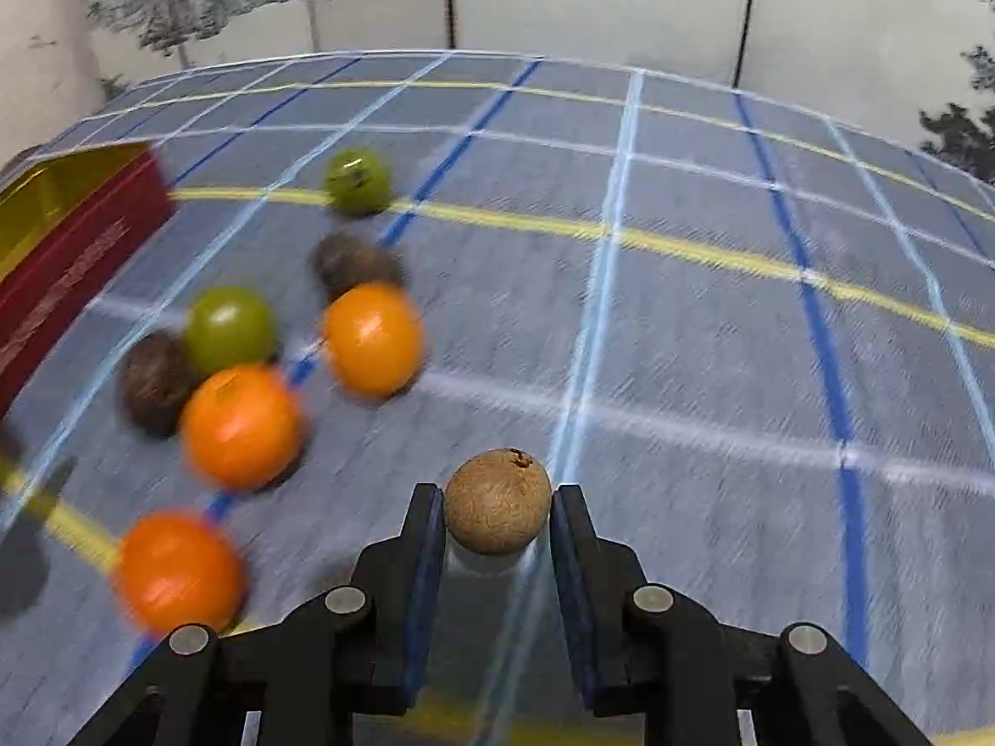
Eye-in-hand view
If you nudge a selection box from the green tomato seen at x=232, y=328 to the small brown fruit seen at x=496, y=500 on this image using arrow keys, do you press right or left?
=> right
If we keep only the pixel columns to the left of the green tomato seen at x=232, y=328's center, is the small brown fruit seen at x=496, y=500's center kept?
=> no
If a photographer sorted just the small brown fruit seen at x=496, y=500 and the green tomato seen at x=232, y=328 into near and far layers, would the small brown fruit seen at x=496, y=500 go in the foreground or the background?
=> the foreground
